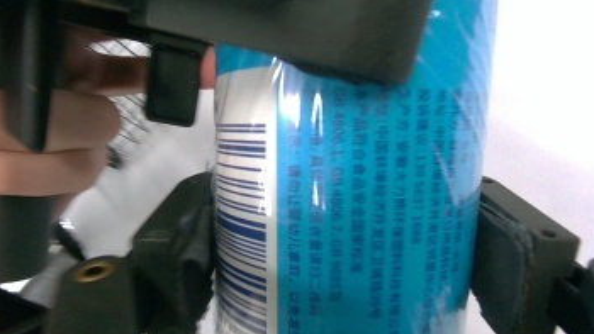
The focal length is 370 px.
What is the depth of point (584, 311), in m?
0.063
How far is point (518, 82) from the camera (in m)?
0.201
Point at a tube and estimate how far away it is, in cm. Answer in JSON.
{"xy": [367, 226], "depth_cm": 6.4}
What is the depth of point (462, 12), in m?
0.061
